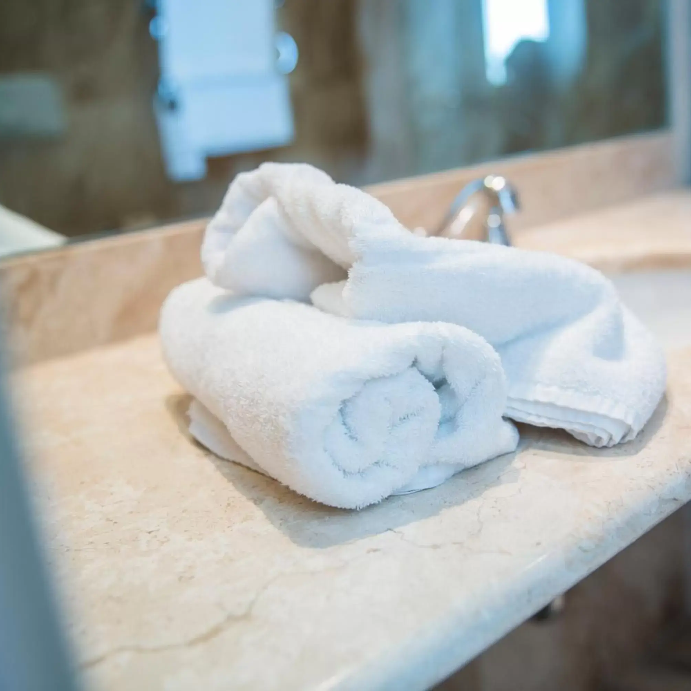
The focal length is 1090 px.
[request] Checking: how far is the chrome faucet at [495, 208] from the white terry towel at [444, 285]?
[reply] roughly 39.0 cm
[request] How much distance separates the camera from the chrome faucet at [495, 208]?
[reply] roughly 103.8 cm
[request] How far from the camera would you say the white terry towel at [444, 285] is?
[reply] roughly 66.4 cm
